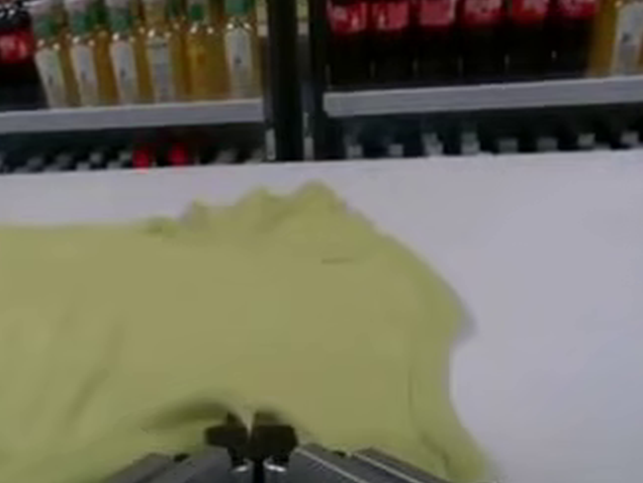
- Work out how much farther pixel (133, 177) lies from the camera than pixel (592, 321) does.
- 10.0 inches
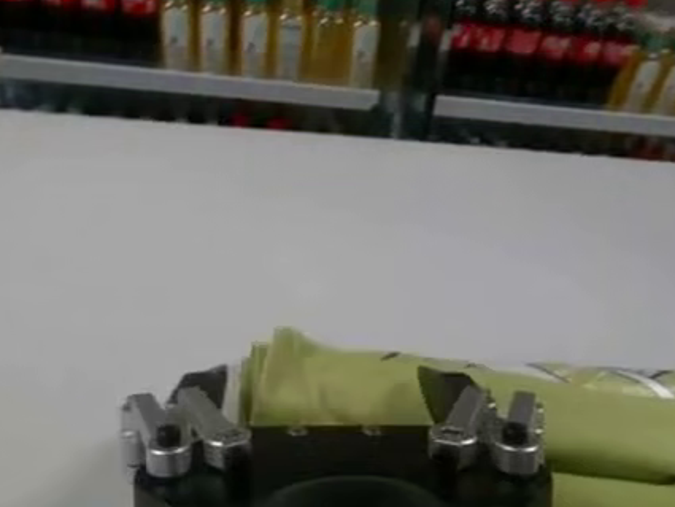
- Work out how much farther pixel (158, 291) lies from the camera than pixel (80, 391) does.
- 2.8 inches
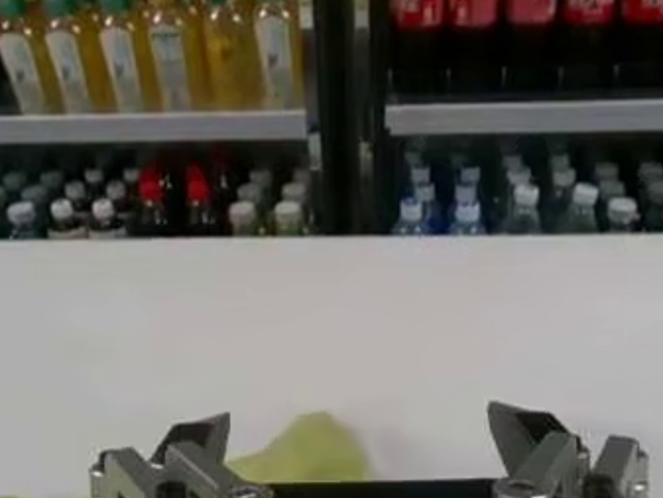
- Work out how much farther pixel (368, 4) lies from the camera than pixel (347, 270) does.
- 17.5 inches
